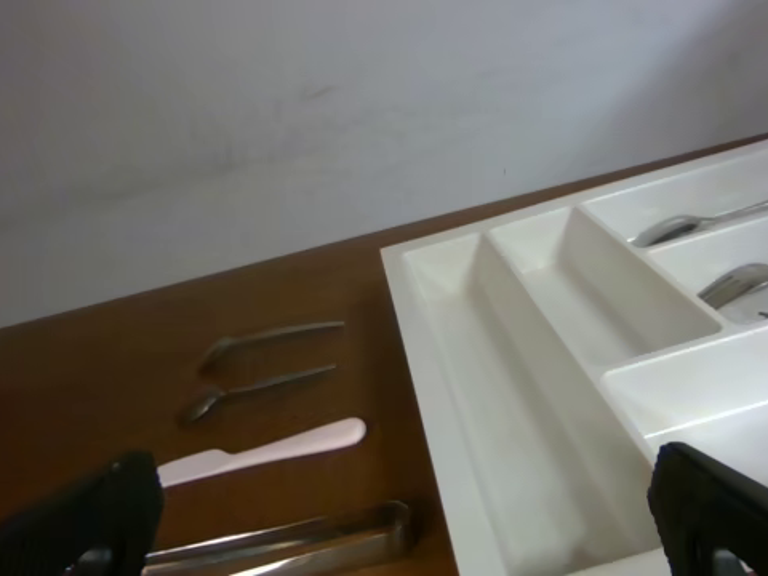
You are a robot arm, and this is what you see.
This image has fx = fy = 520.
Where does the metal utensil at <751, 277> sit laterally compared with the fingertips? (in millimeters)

Right by 246 millimeters.

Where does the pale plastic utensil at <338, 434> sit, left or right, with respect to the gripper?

Left.

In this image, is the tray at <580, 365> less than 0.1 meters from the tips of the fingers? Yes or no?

No.

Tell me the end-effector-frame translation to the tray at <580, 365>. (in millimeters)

Right by 92 millimeters / down by 89 millimeters / forward by 164 millimeters.

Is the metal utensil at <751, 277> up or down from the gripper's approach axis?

Down.

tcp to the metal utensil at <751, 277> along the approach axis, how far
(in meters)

0.267 meters.

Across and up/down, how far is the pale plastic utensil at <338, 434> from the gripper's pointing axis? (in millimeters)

Left by 47 millimeters / down by 165 millimeters.

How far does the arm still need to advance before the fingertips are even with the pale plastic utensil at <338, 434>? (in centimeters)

19.5 centimeters.

